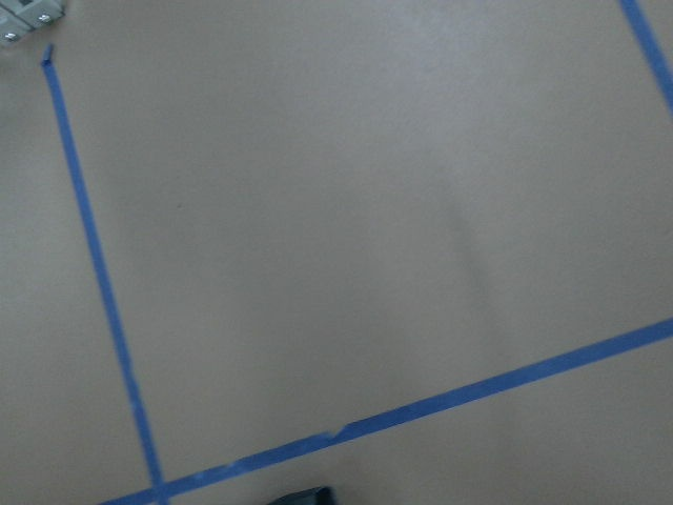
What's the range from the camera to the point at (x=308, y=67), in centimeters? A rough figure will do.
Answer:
Roughly 35 centimeters from the viewpoint.
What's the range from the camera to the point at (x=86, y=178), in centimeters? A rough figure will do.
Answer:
Roughly 37 centimeters from the viewpoint.
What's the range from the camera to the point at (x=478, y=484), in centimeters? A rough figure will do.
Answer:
Roughly 29 centimeters from the viewpoint.
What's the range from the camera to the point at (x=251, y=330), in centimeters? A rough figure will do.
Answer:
Roughly 33 centimeters from the viewpoint.
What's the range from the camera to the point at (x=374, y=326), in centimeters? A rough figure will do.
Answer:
Roughly 32 centimeters from the viewpoint.
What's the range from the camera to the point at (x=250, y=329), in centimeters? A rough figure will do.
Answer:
Roughly 33 centimeters from the viewpoint.
